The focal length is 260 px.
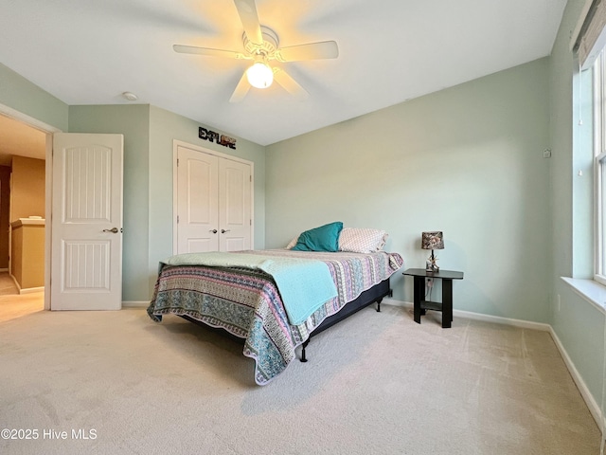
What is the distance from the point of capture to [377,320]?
2.67 m

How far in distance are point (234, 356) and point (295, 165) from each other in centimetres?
311

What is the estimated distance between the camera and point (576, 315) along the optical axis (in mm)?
1615

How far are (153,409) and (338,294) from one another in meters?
1.36

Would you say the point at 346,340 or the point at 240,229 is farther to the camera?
the point at 240,229

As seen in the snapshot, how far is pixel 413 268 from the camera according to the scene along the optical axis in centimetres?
304

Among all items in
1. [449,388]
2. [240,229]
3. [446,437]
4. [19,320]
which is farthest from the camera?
[240,229]

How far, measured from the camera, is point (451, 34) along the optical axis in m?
2.09

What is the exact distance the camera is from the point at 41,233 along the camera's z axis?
4.09 meters

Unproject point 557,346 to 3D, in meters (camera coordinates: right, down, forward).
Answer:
(2.00, 0.94, 2.01)

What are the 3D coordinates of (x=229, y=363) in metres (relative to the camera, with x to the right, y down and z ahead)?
(-0.51, 0.95, 1.78)

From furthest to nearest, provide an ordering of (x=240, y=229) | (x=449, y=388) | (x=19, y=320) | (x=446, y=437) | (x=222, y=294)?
(x=240, y=229) > (x=19, y=320) > (x=222, y=294) > (x=449, y=388) > (x=446, y=437)

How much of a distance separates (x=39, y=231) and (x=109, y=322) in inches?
111

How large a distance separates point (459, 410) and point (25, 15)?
3781 millimetres

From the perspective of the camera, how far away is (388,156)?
330 centimetres

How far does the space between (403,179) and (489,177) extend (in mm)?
864

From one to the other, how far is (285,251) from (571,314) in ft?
8.08

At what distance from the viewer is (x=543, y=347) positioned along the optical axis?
2.02m

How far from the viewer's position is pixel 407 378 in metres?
1.60

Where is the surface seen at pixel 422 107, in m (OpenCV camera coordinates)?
(1.44, -1.44, 3.07)

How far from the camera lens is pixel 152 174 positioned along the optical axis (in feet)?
10.5

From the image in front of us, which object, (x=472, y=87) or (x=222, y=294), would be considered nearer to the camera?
(x=222, y=294)

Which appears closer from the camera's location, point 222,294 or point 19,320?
point 222,294
